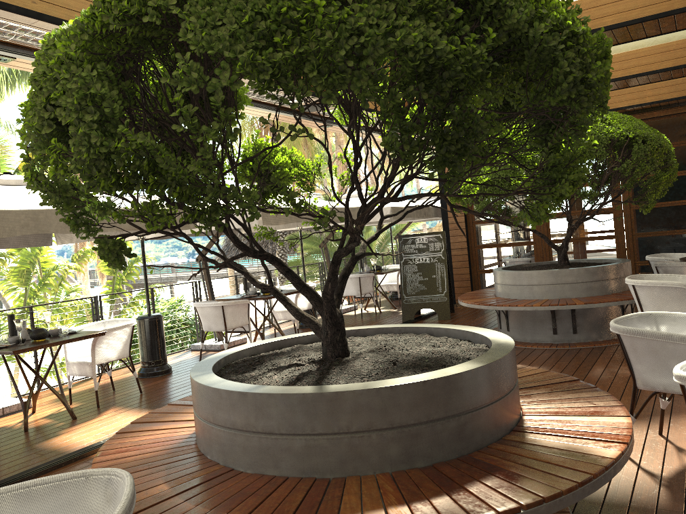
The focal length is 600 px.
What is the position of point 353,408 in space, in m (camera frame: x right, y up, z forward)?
(0.04, -0.57, 2.29)

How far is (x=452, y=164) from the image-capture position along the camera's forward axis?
1.84 metres

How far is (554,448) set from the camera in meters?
2.38

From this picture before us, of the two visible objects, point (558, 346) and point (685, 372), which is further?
point (558, 346)

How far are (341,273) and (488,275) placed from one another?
26.7 feet

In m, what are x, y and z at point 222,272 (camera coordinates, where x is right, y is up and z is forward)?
(-8.80, -1.16, 43.83)

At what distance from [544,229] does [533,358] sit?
15.0ft

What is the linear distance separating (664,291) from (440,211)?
6.26 m

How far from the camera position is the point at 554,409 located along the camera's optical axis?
286cm

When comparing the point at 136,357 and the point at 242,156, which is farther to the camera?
the point at 136,357

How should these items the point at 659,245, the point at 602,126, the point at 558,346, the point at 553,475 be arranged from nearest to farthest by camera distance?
the point at 553,475 < the point at 602,126 < the point at 558,346 < the point at 659,245

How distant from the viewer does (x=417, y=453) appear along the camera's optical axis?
2325 mm

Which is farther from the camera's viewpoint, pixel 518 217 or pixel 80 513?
pixel 518 217

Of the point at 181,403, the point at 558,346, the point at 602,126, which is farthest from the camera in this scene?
the point at 558,346

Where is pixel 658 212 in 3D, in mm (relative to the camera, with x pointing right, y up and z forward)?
(4942, 697, 9415)

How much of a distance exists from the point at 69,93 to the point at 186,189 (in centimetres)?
47

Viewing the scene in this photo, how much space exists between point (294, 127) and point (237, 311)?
20.3 feet

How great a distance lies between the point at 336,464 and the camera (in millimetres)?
2302

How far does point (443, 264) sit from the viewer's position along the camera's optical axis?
380 inches

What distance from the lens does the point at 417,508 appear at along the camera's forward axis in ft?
6.48

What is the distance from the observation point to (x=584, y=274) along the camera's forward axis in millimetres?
6712

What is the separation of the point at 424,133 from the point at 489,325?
283 inches

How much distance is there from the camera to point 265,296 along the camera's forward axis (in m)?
8.01
